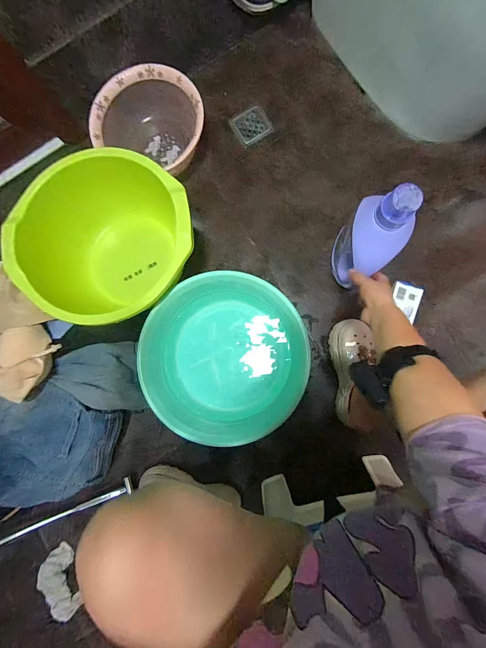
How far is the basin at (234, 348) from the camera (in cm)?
68.9
